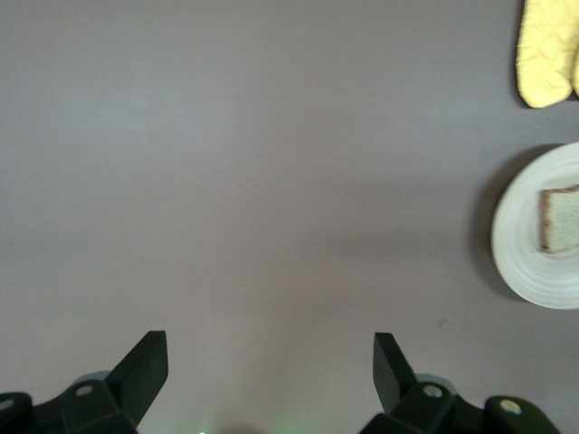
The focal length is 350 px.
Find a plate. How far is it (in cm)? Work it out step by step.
Position in the image: (519, 249)
Opposite edges: (535, 159), (535, 303)
Size in the image = 303 - 159 = 144 px
Physical size ≈ 26.3 cm
Distance = focal length * physical size / size in the image = 350 * 26.3 / 144 = 63.9 cm
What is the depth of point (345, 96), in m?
0.578
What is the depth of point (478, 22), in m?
0.566
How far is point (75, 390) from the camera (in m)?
0.104
